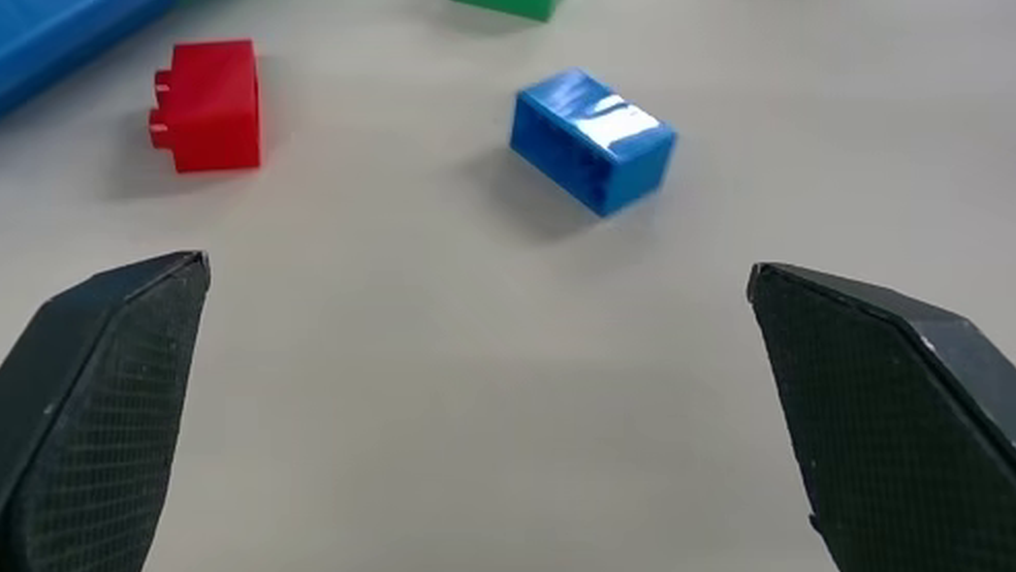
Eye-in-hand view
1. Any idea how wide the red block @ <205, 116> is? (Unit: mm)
Just about 26 mm.
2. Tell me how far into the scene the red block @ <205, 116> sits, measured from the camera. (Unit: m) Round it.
Close to 0.18 m.
